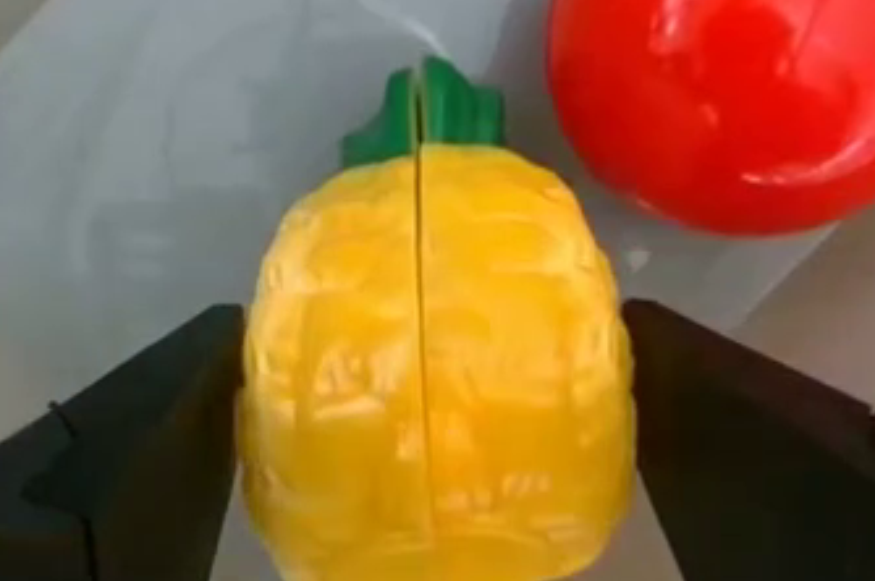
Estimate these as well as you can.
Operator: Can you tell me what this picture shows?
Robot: A yellow toy pineapple with a green top sits between two dark gripper fingers, with a shiny red rounded object nearby on a pale grey surface.
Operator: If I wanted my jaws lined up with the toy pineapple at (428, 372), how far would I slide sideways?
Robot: left by 0.3 cm
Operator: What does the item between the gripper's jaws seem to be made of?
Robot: It seems to be made of shiny molded plastic.
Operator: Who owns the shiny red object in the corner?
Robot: Can't tell from the photo.
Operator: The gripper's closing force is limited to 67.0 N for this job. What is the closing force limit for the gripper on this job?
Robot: The closing force limit is 67.0 N.
